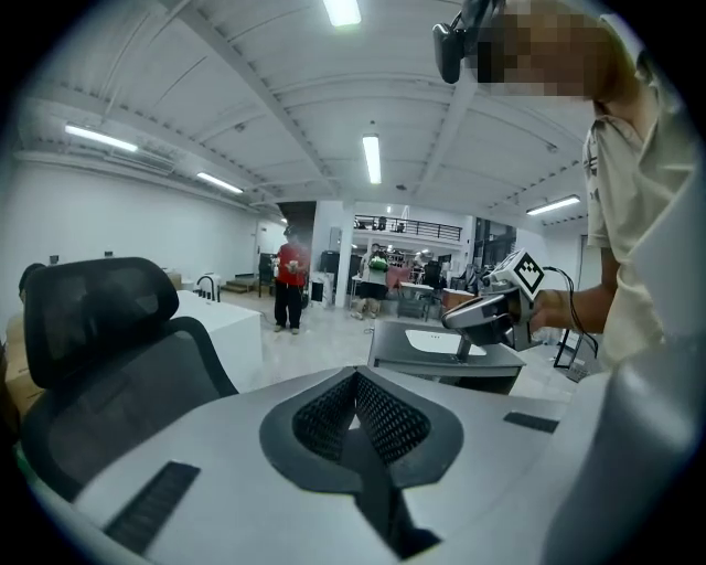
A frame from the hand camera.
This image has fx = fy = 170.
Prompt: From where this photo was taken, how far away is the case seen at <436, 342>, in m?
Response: Approx. 0.840 m.

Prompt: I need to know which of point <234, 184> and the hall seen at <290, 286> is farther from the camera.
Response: Point <234, 184>.

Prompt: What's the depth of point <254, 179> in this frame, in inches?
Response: Approx. 121.3 in.

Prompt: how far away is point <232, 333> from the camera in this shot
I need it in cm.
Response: Approx. 113.1 cm.

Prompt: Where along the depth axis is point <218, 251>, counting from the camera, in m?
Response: Approx. 4.026 m.

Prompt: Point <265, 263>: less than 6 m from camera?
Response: Yes.

